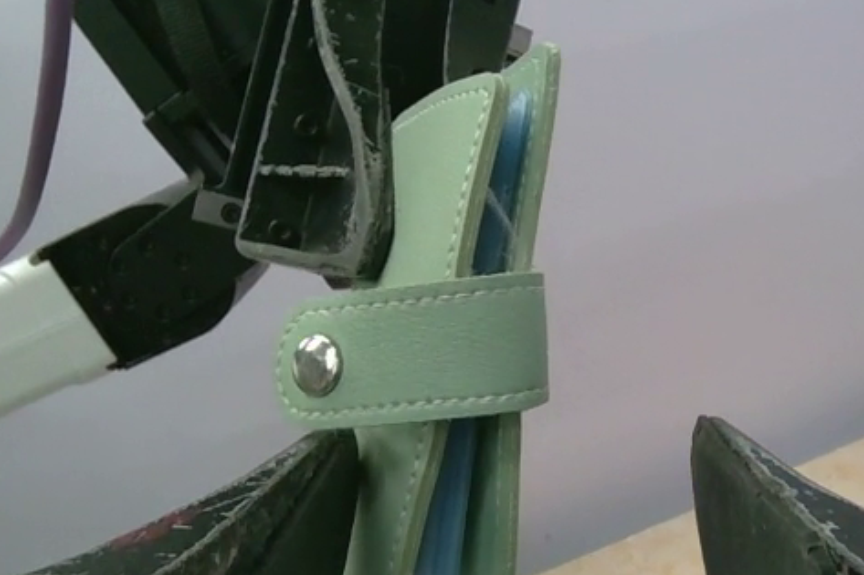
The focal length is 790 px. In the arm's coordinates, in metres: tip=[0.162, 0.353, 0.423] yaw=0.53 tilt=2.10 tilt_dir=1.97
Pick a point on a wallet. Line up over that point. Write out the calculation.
Wallet: at (435, 331)
Where the gripper would land: (525, 435)
Offset right in the picture: about -0.009 m
Offset up in the picture: about -0.012 m (measured in the arm's xy plane; from this camera angle, the point appears above the landing spot)
Picture right, in the arm's axes = (cos(yaw), sin(yaw)) = (cos(0.53), sin(0.53)) = (0.863, 0.506)
Picture up, in the arm's axes = (-sin(yaw), cos(yaw)) = (-0.506, 0.863)
Move = offset right * picture right + offset up * picture up = -0.009 * (0.863, 0.506) + (-0.012) * (-0.506, 0.863) = (-0.002, -0.015) m
Goal = tip + move = (0.162, 0.353) + (-0.002, -0.015) = (0.160, 0.338) m
Distance to move = sqrt((-0.002)^2 + (-0.015)^2) = 0.015 m
Lined up before the move (within 0.02 m)? 0.015 < 0.02, so yes
